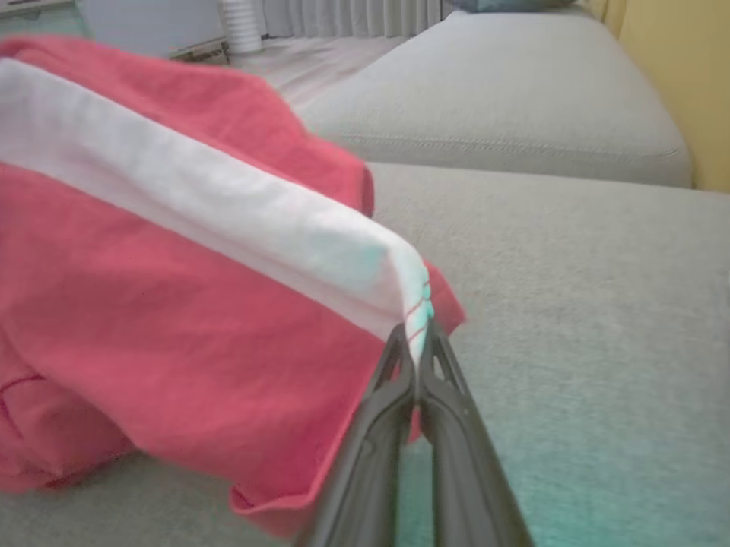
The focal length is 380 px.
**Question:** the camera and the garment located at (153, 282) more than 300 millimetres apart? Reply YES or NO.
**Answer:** NO.

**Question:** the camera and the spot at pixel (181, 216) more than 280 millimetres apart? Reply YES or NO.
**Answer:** NO.

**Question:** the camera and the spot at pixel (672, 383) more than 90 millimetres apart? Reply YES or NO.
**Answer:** YES.

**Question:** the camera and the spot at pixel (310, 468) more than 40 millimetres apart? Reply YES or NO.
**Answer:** YES.

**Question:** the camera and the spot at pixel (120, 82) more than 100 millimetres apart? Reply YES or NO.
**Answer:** YES.

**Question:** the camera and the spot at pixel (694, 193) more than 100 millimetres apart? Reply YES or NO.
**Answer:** YES.

